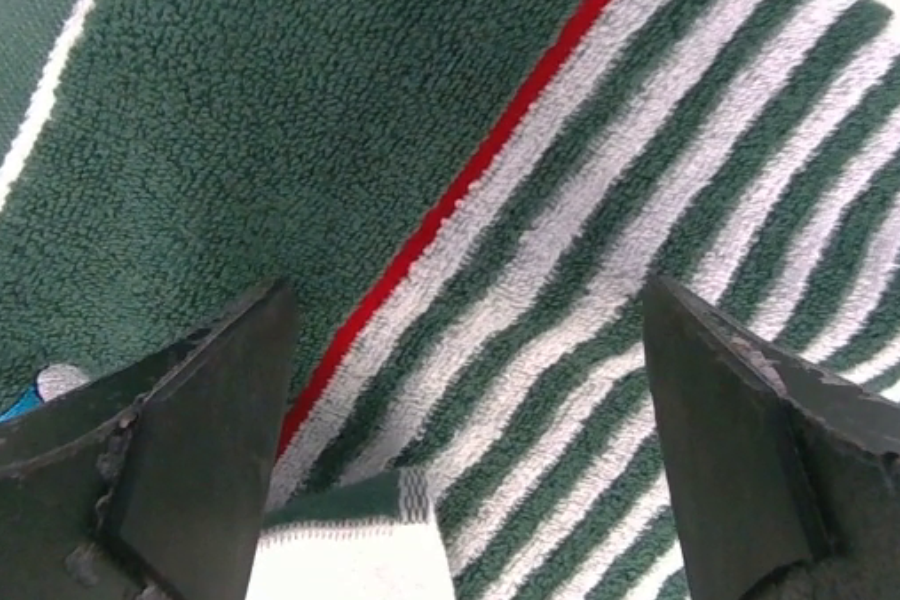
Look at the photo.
how far ahead of the gripper tips is the striped towel seen at (410,48) along its axis
Round it.
Around 3 centimeters

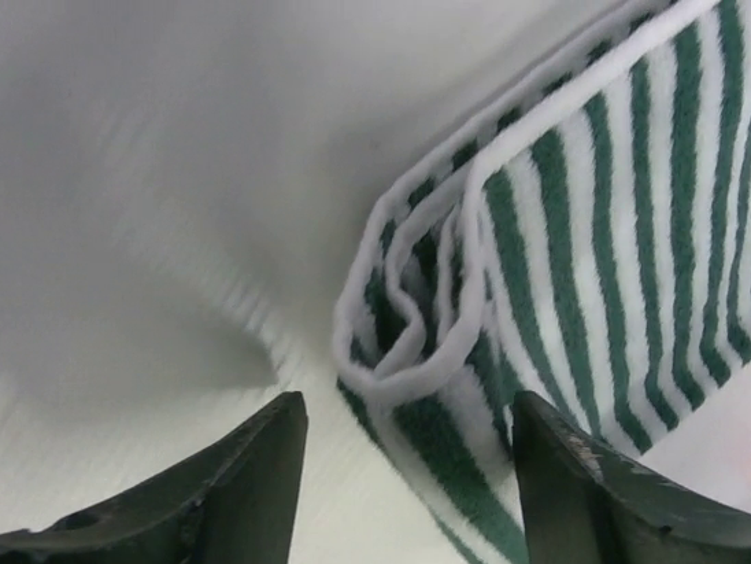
how far ahead of the gripper tips is the striped towel seen at (633,220) along its axis
Round it.
Around 6 centimeters

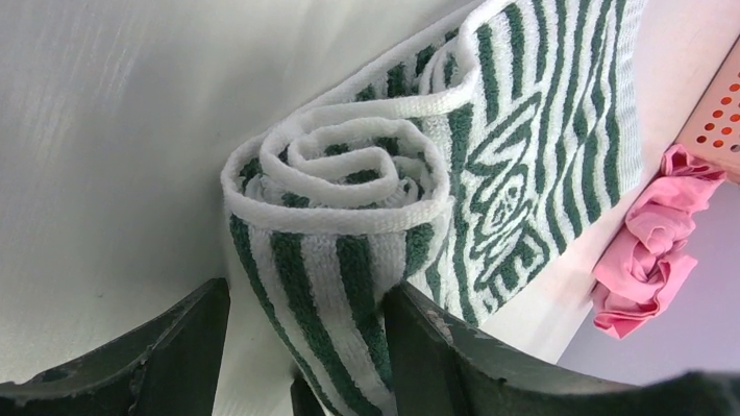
how far ahead of the gripper tips is the striped towel seen at (435,177) along its axis
Round it.
Around 1 centimeter

